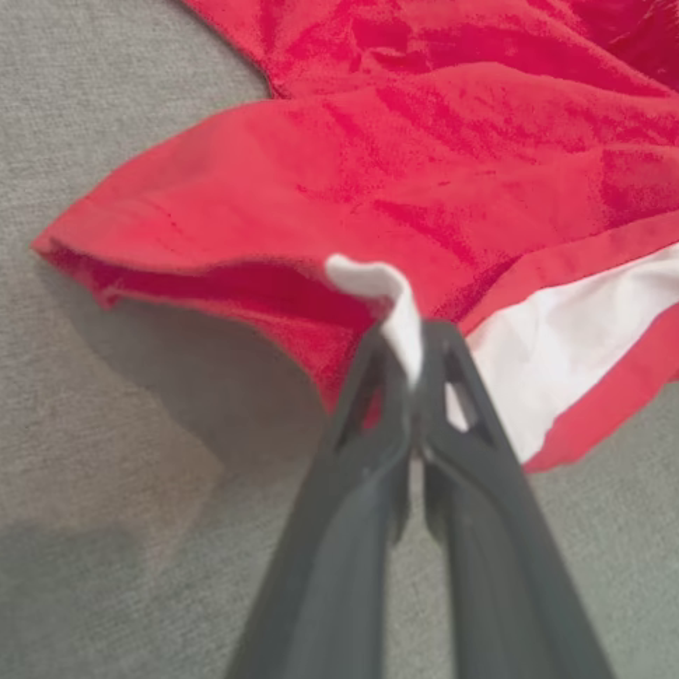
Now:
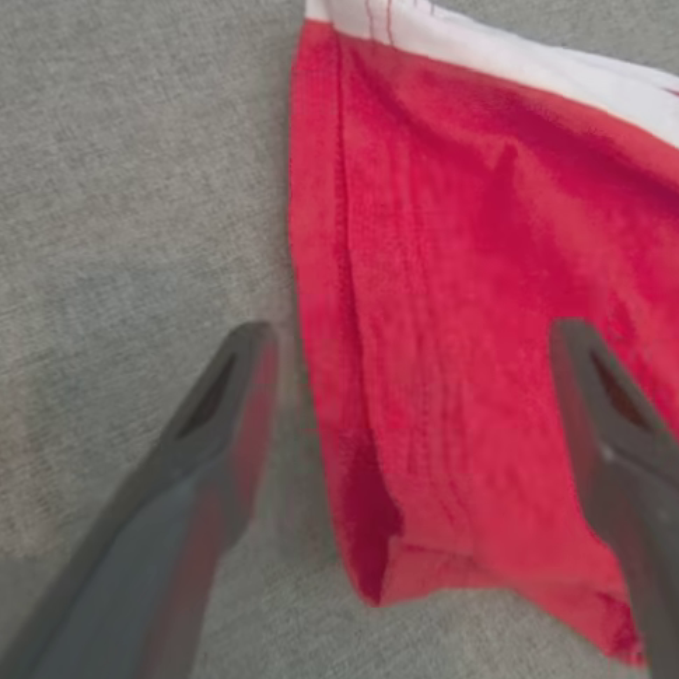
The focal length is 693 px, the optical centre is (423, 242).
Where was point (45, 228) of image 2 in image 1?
out of view
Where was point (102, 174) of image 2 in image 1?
out of view
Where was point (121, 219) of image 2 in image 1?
out of view
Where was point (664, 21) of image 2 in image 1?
out of view
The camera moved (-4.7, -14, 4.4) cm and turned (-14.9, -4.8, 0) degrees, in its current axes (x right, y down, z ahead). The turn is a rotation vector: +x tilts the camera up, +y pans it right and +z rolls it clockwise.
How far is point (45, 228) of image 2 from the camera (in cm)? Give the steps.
Same point in image 1: out of view, so can't triangulate
Depth by eye ≈ 15.2 cm
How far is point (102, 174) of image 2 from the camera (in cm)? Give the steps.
Same point in image 1: out of view, so can't triangulate
Depth by eye ≈ 16.0 cm
